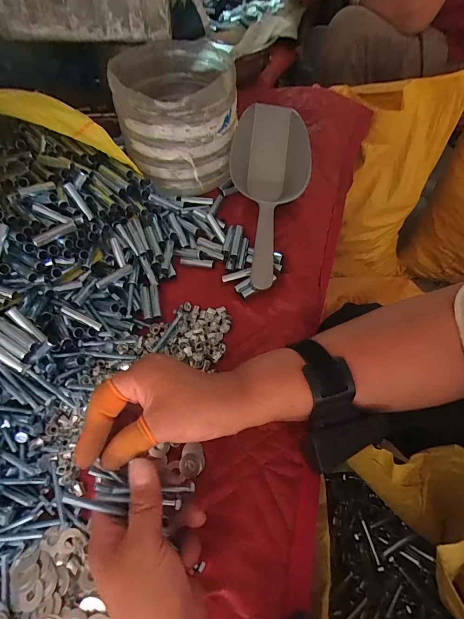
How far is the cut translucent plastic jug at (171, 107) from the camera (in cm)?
48.2
